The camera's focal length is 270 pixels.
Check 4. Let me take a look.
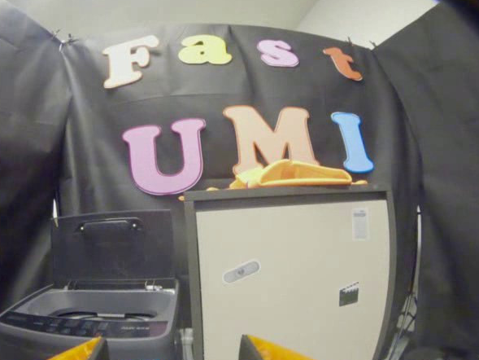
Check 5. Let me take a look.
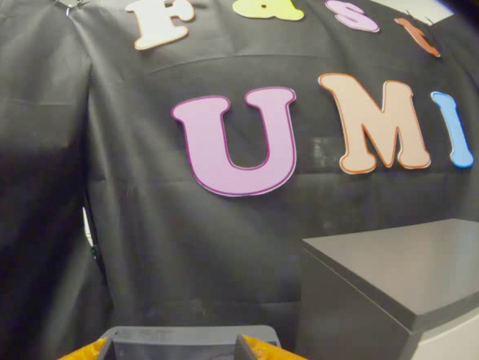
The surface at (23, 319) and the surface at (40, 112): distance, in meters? 0.414 metres
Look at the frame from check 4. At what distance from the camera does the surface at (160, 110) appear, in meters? 0.985 metres
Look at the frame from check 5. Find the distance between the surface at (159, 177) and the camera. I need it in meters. 0.408 metres
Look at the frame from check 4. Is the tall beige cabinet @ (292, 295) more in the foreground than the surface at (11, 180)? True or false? True
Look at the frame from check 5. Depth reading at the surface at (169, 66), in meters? 0.425 metres
